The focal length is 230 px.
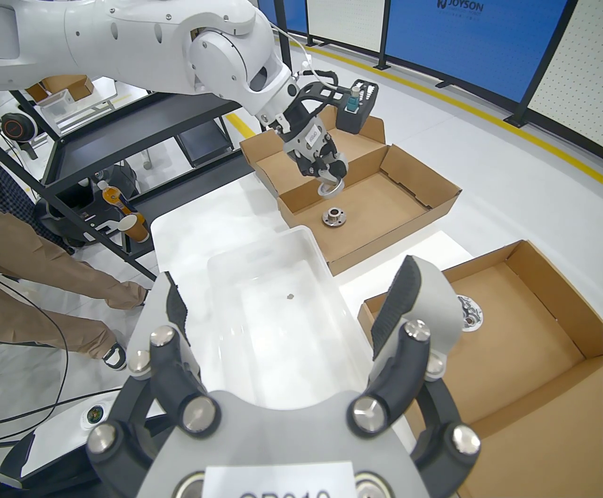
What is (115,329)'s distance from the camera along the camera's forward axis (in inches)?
44.43

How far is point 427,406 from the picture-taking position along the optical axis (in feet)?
0.241

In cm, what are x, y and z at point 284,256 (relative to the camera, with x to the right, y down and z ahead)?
(-2.2, 1.8, 46.7)

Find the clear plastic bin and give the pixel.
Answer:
(264, 264)

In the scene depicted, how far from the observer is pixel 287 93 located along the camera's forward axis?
308 mm

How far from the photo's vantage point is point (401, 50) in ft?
5.871

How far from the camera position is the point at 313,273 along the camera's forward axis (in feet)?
1.500

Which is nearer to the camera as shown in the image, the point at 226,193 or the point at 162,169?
the point at 226,193

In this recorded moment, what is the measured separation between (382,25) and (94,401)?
2.898 metres

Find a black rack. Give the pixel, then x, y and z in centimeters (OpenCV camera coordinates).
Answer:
(109, 155), at (-52.1, -26.4, 62.0)

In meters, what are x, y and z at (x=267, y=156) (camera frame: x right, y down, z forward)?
(-0.078, -0.264, 0.653)

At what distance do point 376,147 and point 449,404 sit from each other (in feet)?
1.932

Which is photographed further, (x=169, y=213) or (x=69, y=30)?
(x=169, y=213)

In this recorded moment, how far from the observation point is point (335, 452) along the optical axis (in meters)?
0.052

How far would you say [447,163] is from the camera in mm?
1293

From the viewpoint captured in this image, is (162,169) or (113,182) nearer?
(113,182)

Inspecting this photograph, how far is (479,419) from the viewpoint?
0.298 m

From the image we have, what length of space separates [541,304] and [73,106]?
2007 millimetres

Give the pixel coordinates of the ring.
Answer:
[331,193]

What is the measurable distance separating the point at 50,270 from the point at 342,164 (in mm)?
1093
